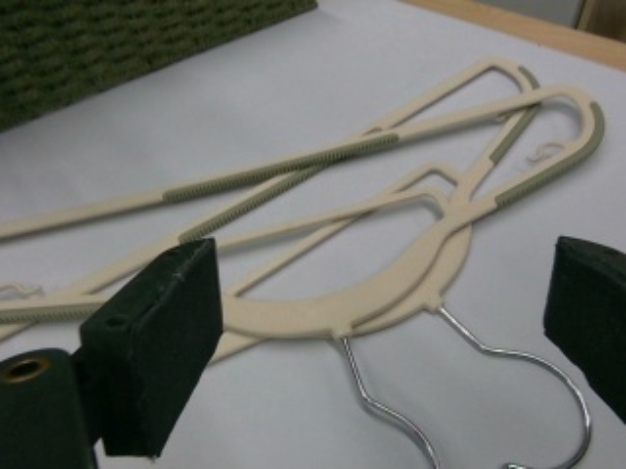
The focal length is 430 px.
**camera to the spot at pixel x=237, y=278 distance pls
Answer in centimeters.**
21.9

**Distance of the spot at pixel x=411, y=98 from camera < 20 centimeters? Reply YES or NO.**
NO

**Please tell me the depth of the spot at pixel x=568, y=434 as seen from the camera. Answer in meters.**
0.149

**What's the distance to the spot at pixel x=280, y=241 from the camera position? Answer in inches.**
9.2

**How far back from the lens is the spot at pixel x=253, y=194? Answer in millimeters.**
257

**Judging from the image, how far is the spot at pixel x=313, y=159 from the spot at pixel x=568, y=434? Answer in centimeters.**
19.4

